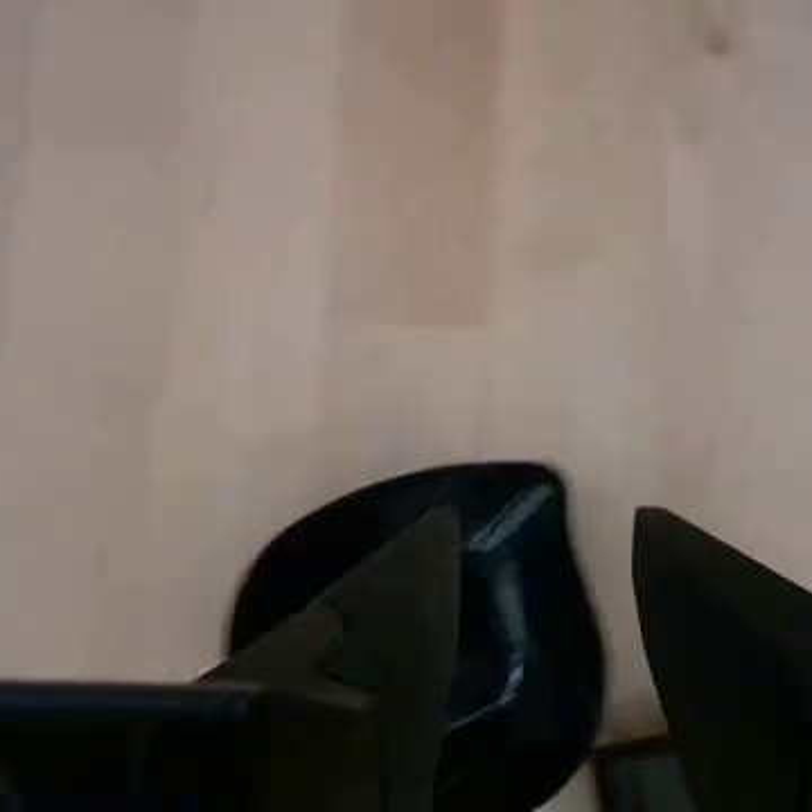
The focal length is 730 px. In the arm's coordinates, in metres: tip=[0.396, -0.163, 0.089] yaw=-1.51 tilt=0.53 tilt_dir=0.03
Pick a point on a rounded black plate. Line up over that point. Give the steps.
Rounded black plate: pixel (497, 621)
Where the gripper would land: (497, 543)
Error right in the picture ≈ 0.000 m
Error up in the picture ≈ -0.018 m
Picture right, in the arm's axes = (cos(yaw), sin(yaw)) = (cos(-1.51), sin(-1.51)) = (0.061, -0.998)
Picture up, in the arm's axes = (-sin(yaw), cos(yaw)) = (0.998, 0.061)
Move = error right * picture right + error up * picture up = 0.000 * (0.061, -0.998) + (-0.018) * (0.998, 0.061) = (-0.018, -0.001) m
Goal = tip + move = (0.396, -0.163) + (-0.018, -0.001) = (0.378, -0.164) m
Length of the move = sqrt((-0.018)^2 + (-0.001)^2) = 0.018 m
Lined up already (within 0.02 m)? 0.018 < 0.02, so yes
